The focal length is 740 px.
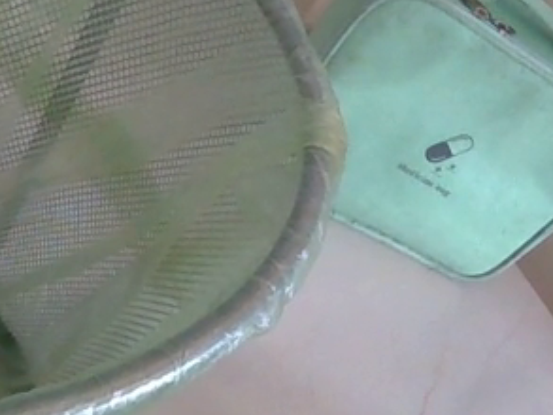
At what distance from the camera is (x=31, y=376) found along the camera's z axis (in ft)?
1.39

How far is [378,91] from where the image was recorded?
552 mm

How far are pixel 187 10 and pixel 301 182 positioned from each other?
108 millimetres

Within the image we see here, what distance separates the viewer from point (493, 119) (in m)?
0.56

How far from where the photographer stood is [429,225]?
0.64 metres

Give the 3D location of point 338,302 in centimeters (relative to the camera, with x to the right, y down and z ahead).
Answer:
(5.1, 7.8, 60.4)

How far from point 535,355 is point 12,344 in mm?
468

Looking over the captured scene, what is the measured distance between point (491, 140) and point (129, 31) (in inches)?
13.38

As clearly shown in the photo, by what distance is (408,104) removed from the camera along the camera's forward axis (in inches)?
21.95

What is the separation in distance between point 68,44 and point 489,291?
50.0cm

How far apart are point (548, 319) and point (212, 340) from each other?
636mm

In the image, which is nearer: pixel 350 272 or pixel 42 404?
pixel 42 404

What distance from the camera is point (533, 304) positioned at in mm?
732

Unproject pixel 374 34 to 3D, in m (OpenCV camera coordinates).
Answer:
(0.069, -0.119, 0.519)

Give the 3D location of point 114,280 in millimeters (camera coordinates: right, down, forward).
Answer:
(-71, 33, 346)

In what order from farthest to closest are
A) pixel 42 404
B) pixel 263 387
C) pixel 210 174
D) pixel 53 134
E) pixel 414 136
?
pixel 414 136 > pixel 263 387 > pixel 53 134 > pixel 210 174 > pixel 42 404

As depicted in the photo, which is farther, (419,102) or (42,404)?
(419,102)

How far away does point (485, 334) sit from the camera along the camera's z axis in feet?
2.19

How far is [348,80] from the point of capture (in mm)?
548

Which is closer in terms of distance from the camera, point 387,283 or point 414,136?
point 414,136

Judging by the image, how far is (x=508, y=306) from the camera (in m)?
0.71

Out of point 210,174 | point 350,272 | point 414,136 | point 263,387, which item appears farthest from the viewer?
point 350,272

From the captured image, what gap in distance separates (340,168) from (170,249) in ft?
0.32
